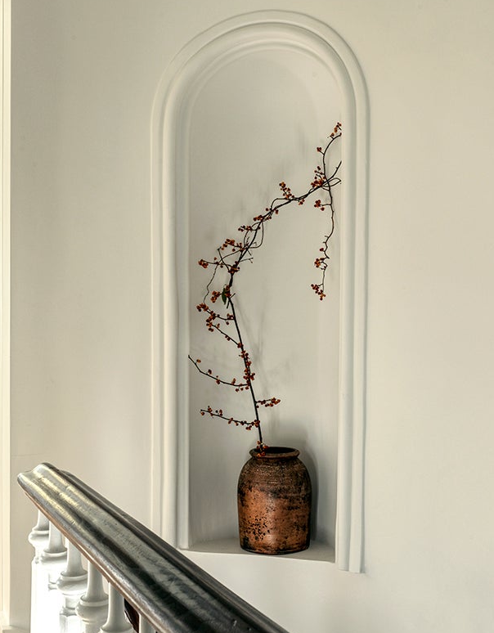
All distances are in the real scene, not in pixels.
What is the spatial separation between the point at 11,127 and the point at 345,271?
4.09 feet

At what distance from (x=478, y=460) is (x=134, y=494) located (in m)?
1.25

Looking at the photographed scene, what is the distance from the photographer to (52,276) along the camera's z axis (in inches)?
118

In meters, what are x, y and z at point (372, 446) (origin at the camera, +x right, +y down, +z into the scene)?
(0.40, 0.41, 2.71)

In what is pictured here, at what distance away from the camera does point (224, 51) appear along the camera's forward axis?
2941 millimetres

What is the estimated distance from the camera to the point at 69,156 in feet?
9.81

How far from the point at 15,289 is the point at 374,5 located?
152 cm

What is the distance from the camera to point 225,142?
3.17 meters

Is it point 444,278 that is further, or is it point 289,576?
point 289,576

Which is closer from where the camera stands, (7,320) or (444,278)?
(444,278)

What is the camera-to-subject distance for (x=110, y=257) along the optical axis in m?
3.02

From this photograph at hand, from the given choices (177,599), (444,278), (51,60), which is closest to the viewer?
(177,599)

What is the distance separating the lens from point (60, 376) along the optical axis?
3020 millimetres

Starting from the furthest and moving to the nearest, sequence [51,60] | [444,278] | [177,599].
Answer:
[51,60], [444,278], [177,599]

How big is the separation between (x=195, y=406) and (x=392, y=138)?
1237mm

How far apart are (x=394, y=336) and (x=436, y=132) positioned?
62 cm

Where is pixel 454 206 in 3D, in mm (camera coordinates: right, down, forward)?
(597, -317, 2459)

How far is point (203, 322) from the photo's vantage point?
3.19 m

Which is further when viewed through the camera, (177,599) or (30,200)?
(30,200)

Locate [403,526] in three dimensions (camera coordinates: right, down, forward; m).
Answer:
(0.48, 0.64, 2.62)

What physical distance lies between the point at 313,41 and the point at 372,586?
1.76 m

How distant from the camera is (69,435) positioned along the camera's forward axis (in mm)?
3026

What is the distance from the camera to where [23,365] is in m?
2.98
